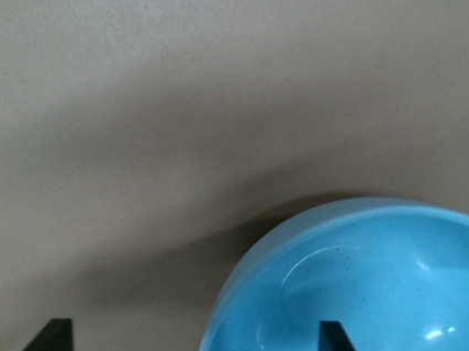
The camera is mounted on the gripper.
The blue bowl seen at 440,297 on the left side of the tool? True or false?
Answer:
False.
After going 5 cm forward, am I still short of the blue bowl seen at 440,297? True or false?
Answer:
False.
